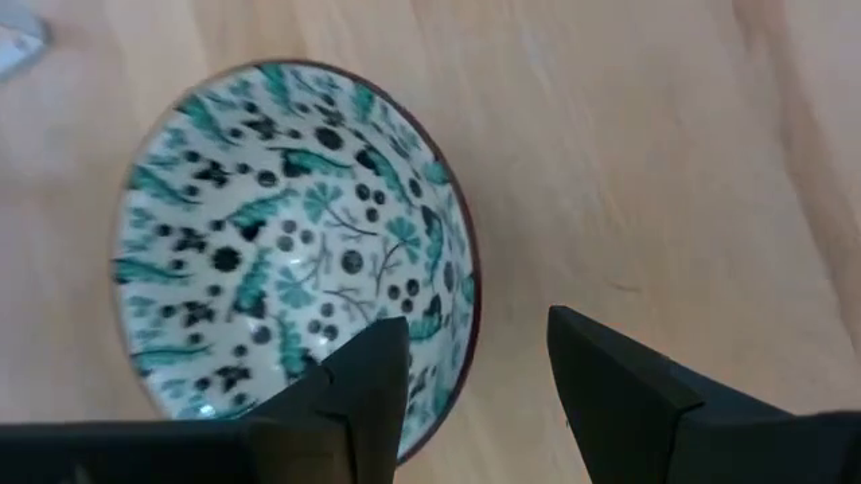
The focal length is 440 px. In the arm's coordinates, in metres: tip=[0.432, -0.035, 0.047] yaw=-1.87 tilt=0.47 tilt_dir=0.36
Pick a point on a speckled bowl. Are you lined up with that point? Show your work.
Speckled bowl: at (293, 227)
Going straight down, the gripper lands at: (504, 301)
Offset right in the image ≈ -0.075 m
Offset up in the image ≈ 0.027 m
Image right, in the arm's axes = (cos(yaw), sin(yaw)) = (cos(-1.87), sin(-1.87)) = (-0.295, -0.956)
Image up, in the arm's axes = (-sin(yaw), cos(yaw)) = (0.956, -0.295)
Move = offset right × image right + offset up × image up = -0.075 × (-0.295, -0.956) + 0.027 × (0.956, -0.295) = (0.048, 0.064) m
New position = tip + move = (0.432, -0.035) + (0.048, 0.064) = (0.480, 0.029) m
Distance to move = √(0.048² + 0.064²) = 0.080 m
Lined up (within 0.02 m)? 0.080 ≥ 0.02, so no
